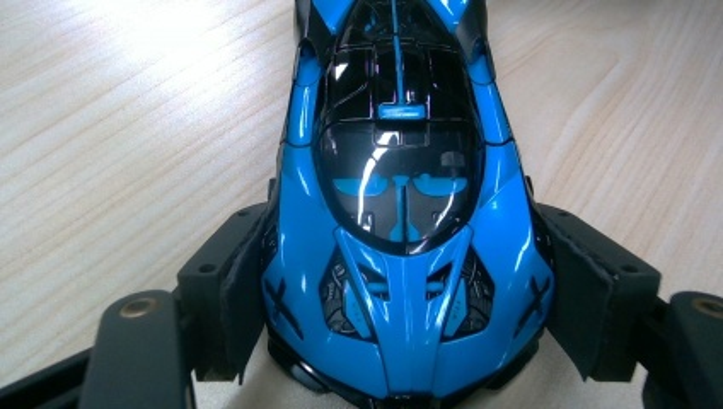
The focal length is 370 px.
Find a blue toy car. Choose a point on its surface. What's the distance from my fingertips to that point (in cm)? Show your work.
Where the fingertips would meet: pixel (395, 225), depth ≈ 11.2 cm
Blue toy car: pixel (408, 276), depth ≈ 7.2 cm
Ahead = object depth − fingertip depth = 7.2 − 11.2 = -4.0 cm
Right of the fingertips ≈ -0.1 cm
Down from the fingertips ≈ 0.8 cm
Distance = √(ahead² + right² + down²) = √((-4.0)² + (-0.1)² + 0.8²) = 4.1 cm
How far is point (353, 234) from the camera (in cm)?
7.6
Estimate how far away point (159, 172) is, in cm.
12.4
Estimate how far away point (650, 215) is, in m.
0.116
